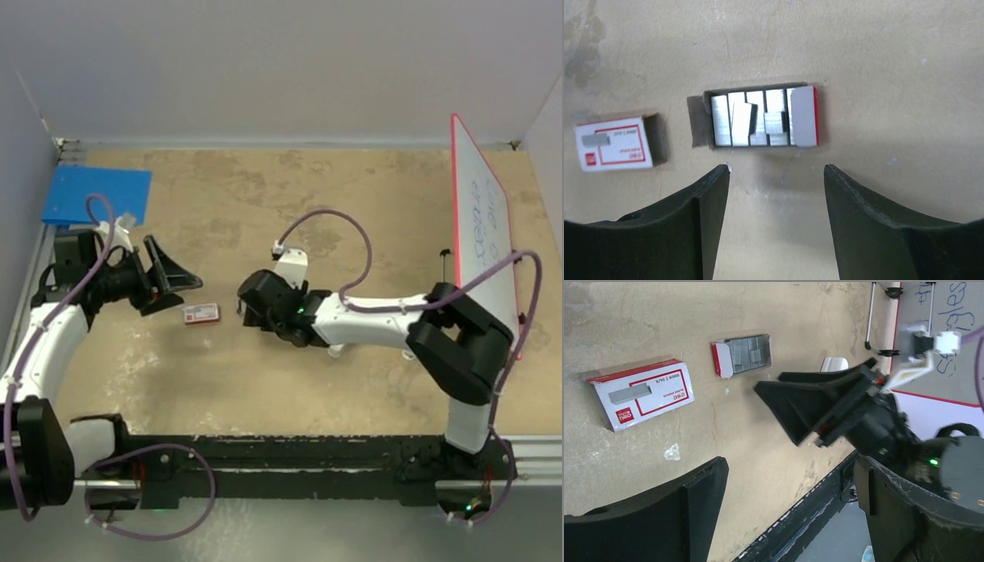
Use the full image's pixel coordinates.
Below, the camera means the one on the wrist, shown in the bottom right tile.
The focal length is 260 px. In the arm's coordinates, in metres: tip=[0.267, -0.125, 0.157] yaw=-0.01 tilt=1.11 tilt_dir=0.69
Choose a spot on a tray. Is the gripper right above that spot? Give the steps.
Tray: at (742, 355)
Spot straight below the gripper: (654, 425)
Gap right in the picture ≈ 0.094 m
Gap up in the picture ≈ 0.061 m
Picture right, in the arm's axes = (cos(yaw), sin(yaw)) = (cos(-0.01), sin(-0.01)) = (1.000, -0.010)
Picture up, in the arm's axes = (-sin(yaw), cos(yaw)) = (0.010, 1.000)
Move = gap right · picture right + gap up · picture up = 0.094 · (1.000, -0.010) + 0.061 · (0.010, 1.000) = (0.095, 0.060) m
Target = tip + move = (0.267, -0.125) + (0.095, 0.060) = (0.362, -0.065) m
Distance to move = √(0.095² + 0.060²) = 0.112 m
Lined up (within 0.02 m)? 0.112 ≥ 0.02, so no
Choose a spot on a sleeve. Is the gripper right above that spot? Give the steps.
Sleeve: at (723, 360)
Spot straight below the gripper: (654, 425)
Gap right in the picture ≈ 0.066 m
Gap up in the picture ≈ 0.055 m
Picture right, in the arm's axes = (cos(yaw), sin(yaw)) = (cos(-0.01), sin(-0.01)) = (1.000, -0.010)
Picture up, in the arm's axes = (-sin(yaw), cos(yaw)) = (0.010, 1.000)
Move = gap right · picture right + gap up · picture up = 0.066 · (1.000, -0.010) + 0.055 · (0.010, 1.000) = (0.067, 0.054) m
Target = tip + move = (0.267, -0.125) + (0.067, 0.054) = (0.334, -0.071) m
Distance to move = √(0.067² + 0.054²) = 0.086 m
Lined up (within 0.02 m)? 0.086 ≥ 0.02, so no
